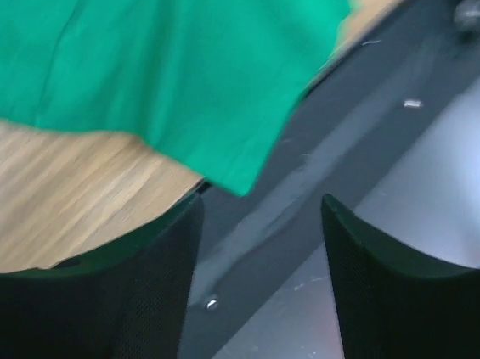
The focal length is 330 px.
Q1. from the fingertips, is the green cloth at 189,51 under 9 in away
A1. yes

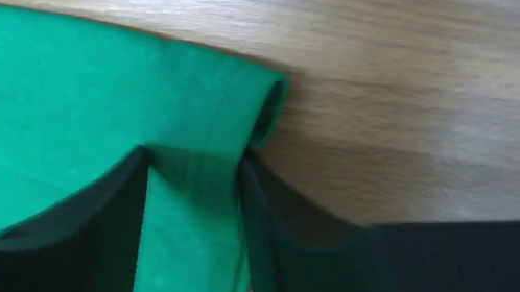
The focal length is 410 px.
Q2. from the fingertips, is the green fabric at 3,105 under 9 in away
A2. yes

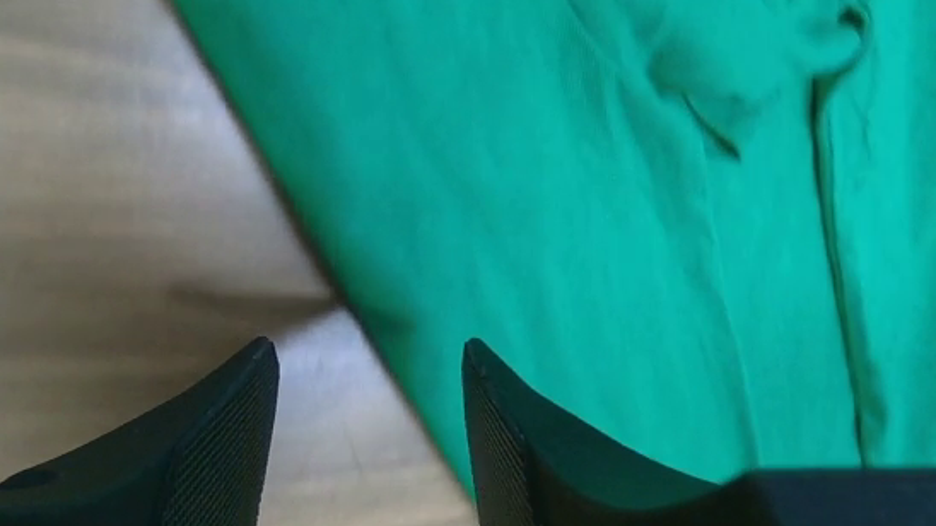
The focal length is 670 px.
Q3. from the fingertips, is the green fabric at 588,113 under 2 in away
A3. no

